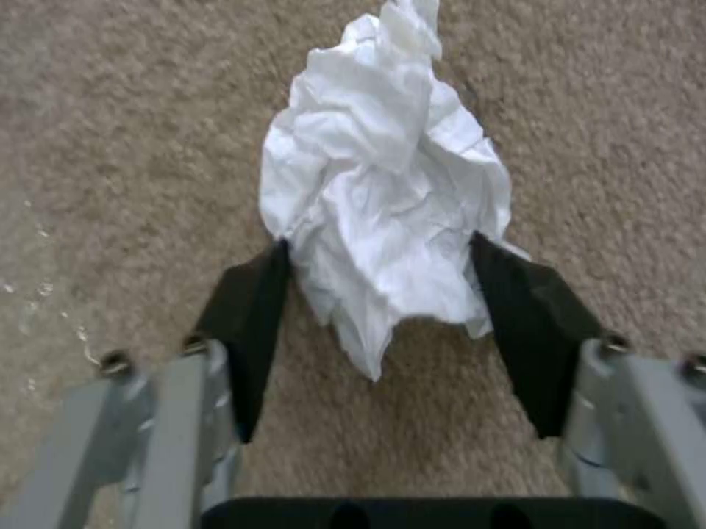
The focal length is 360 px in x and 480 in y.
How much distance separates the camera from the crumpled white tissue located at (383, 183)? Answer in a sentence. The distance between the lens and the crumpled white tissue located at (383, 183) is 116 mm.
quick check: the point at (537, 372) or the point at (294, 225) closer to cam? Answer in a sentence. In this photo, of the point at (537, 372) and the point at (294, 225), the one closer to the camera is the point at (537, 372).
Give the depth of the point at (407, 170) relative to the camera. Answer in a sentence. The point at (407, 170) appears at a camera distance of 117 mm.
Is the point at (162, 148) at less than 57 mm from the camera? Yes or no? no
Under 200 mm from the camera, the point at (111, 64)? Yes or no? yes
From the camera, how far is the point at (316, 146)? Answer in a sentence. The range from the camera to the point at (316, 146) is 116 mm.
How far does the camera sit from the point at (373, 214)? Answer in a sentence. The point at (373, 214) appears at a camera distance of 115 mm.
Report the point-to-point distance between the point at (294, 225) and the crumpled white tissue located at (383, 183). Answer in a sentence. A straight line from the point at (294, 225) to the crumpled white tissue located at (383, 183) would be 32 mm long.
